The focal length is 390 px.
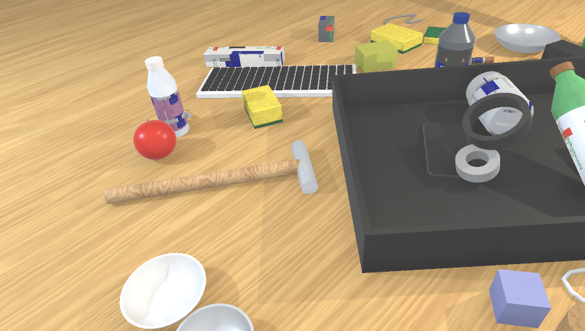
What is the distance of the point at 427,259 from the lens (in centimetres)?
47.8

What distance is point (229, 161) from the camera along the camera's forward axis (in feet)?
2.27

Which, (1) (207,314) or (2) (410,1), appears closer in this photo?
(1) (207,314)

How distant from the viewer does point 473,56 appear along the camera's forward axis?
929mm

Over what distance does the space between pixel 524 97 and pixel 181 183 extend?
0.58 meters

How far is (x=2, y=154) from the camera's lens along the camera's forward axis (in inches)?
30.13

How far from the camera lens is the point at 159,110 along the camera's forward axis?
0.72m

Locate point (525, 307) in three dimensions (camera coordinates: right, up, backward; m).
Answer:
(0.244, -0.149, -0.404)

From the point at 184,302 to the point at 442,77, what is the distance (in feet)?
2.00

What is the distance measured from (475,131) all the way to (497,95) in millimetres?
107

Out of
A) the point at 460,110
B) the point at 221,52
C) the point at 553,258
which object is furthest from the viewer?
the point at 221,52

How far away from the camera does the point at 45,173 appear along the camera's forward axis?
0.71 metres

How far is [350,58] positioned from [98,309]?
0.77 meters

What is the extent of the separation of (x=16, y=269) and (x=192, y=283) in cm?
26.2

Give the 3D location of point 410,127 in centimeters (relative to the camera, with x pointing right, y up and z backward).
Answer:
(22.2, 7.2, -72.4)

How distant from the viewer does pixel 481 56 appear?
926 millimetres

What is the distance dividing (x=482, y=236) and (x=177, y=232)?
0.41 metres

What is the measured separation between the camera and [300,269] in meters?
0.51

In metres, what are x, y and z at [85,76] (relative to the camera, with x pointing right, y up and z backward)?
(-0.542, 0.233, -1.011)

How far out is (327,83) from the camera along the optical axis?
2.802 feet

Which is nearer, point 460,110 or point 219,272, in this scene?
point 219,272

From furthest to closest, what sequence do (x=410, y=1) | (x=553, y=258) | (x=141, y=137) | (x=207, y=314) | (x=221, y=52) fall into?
(x=410, y=1), (x=221, y=52), (x=141, y=137), (x=553, y=258), (x=207, y=314)
